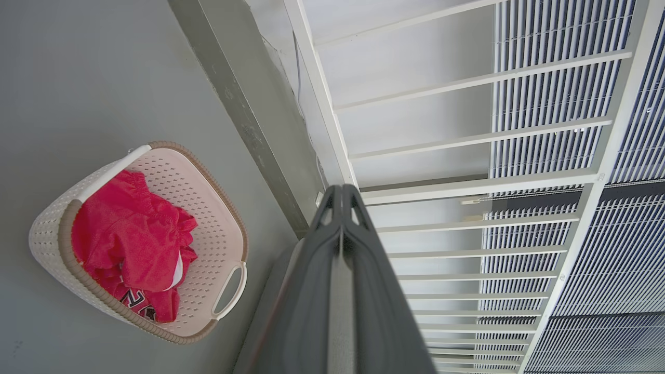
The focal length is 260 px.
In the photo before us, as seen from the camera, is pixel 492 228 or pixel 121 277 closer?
pixel 121 277

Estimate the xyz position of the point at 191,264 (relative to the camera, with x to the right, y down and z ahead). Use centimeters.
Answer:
(-28.8, 17.8, 51.2)

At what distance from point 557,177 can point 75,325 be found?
1.242 metres

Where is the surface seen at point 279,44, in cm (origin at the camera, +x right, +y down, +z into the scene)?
(-18.6, -48.0, 89.8)

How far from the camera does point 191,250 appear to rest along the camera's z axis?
1.674 feet

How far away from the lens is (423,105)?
977mm

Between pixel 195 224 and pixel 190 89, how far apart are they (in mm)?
329

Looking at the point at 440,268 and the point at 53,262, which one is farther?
the point at 440,268

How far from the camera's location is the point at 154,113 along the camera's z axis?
19.65 inches

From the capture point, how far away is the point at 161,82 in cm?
52.1

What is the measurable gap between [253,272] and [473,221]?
0.879 metres

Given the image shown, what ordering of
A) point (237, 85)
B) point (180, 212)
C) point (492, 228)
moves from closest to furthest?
point (180, 212) < point (237, 85) < point (492, 228)

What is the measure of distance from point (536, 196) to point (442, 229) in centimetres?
36.9

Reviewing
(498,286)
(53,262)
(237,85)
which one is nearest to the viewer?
(53,262)

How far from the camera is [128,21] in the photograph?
0.464 metres

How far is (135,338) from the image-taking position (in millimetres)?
404

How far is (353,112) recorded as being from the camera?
3.398ft

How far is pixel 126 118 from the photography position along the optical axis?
0.446 meters

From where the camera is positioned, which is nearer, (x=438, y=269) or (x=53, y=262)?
(x=53, y=262)

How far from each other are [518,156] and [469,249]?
0.541m

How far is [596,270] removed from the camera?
1.079 metres

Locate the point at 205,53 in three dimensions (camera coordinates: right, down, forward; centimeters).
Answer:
(-31.1, -30.9, 61.4)

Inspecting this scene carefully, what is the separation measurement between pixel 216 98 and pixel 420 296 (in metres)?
1.348
